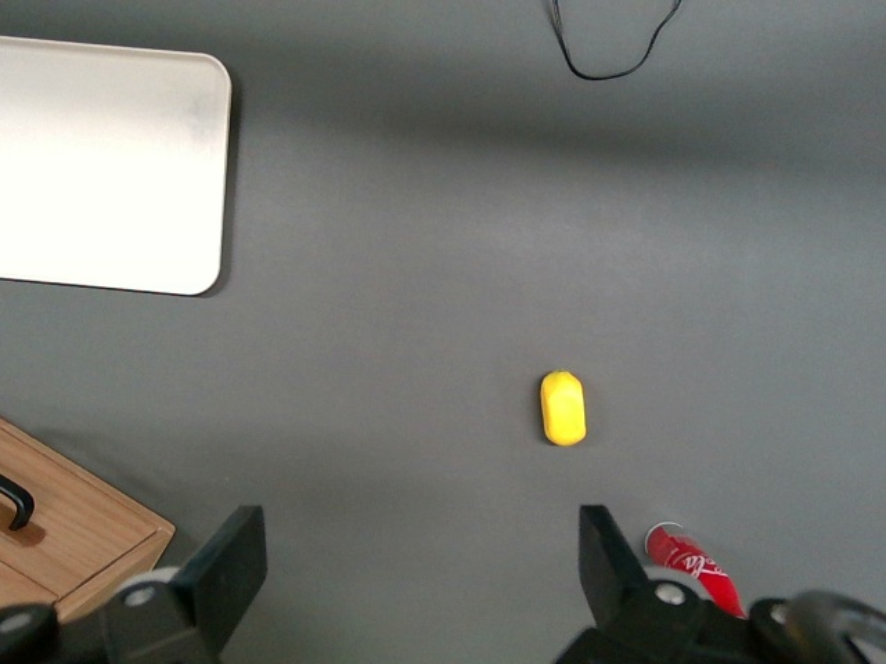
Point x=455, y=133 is 0 millimeters above the work surface.
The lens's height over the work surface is 608 millimeters.
